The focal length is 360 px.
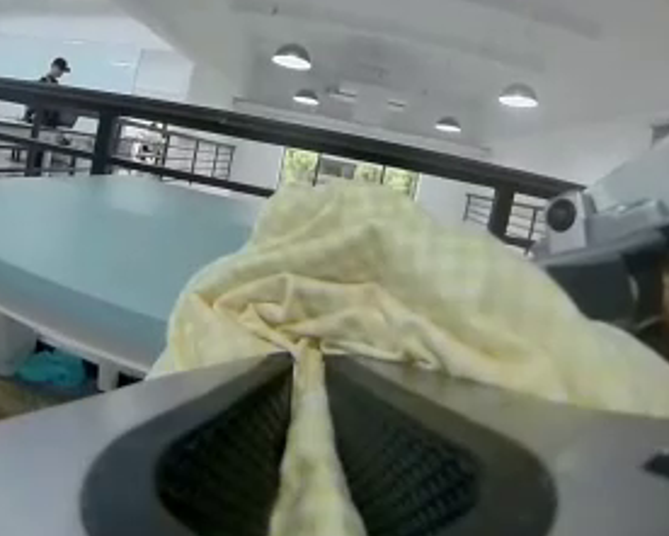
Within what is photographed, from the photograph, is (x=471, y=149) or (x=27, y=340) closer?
(x=27, y=340)

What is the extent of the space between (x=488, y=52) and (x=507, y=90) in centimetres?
147.6

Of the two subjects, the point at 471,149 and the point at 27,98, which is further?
the point at 471,149

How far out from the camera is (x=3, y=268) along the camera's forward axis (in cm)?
27.1

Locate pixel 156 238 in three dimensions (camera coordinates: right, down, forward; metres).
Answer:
(-0.257, -0.034, 0.494)

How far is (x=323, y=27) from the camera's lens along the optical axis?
16.899 ft

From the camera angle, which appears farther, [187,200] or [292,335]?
[187,200]

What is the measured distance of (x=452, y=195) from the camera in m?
7.98

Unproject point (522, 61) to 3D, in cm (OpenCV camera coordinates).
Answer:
(323.1, -326.0, 510.9)

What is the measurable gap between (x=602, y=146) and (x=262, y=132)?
530.9cm

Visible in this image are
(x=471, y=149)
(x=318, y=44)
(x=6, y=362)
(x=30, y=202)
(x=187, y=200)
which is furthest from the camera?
(x=471, y=149)

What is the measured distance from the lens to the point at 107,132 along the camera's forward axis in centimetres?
108.5

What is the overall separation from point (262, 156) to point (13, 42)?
17.111ft

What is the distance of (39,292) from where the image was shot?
10.87 inches

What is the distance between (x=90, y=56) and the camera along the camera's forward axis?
435.1 centimetres

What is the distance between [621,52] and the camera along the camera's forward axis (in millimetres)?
3727

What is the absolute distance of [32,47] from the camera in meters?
4.04

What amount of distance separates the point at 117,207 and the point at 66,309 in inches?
15.28

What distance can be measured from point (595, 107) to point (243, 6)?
18.942ft

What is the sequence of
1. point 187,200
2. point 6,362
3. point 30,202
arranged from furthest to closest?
1. point 6,362
2. point 187,200
3. point 30,202

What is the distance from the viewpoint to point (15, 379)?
3.413 feet

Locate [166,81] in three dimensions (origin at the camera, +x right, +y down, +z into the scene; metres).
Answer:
(-2.629, -2.816, 4.781)

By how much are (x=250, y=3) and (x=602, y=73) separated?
18.289 ft
